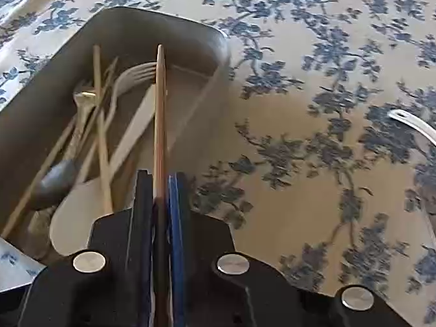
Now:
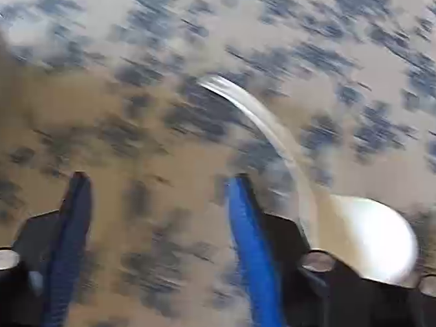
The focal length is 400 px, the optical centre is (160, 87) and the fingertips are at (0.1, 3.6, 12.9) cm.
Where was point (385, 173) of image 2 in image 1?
out of view
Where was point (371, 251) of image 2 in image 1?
out of view
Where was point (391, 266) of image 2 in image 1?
out of view
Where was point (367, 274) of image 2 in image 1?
out of view
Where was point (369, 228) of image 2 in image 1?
out of view
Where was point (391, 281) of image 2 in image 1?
out of view
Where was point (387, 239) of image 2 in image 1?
out of view
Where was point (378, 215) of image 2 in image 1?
out of view
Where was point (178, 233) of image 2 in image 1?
[383, 234]
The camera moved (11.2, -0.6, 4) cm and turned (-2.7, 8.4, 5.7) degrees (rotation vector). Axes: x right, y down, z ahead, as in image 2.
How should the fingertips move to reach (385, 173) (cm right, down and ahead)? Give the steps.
Match in image 1: out of view, so can't triangulate
Depth ≈ 21.9 cm
Right of the camera ≈ 14.2 cm
Down from the camera ≈ 5.5 cm
From the fingertips = (right, down, depth) − fingertips = (14.2, 5.5, 21.9) − (0.1, 3.6, 12.9) = (14.1, 1.9, 9.0) cm
Between the fingers? no
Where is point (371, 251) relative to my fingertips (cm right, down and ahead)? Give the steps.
Match in image 1: out of view, so can't triangulate
Depth ≈ 17.3 cm
Right of the camera ≈ 10.9 cm
Down from the camera ≈ 8.5 cm
From the fingertips = (right, down, depth) − fingertips = (10.9, 8.5, 17.3) − (0.1, 3.6, 12.9) = (10.8, 4.9, 4.4) cm
Between the fingers? no
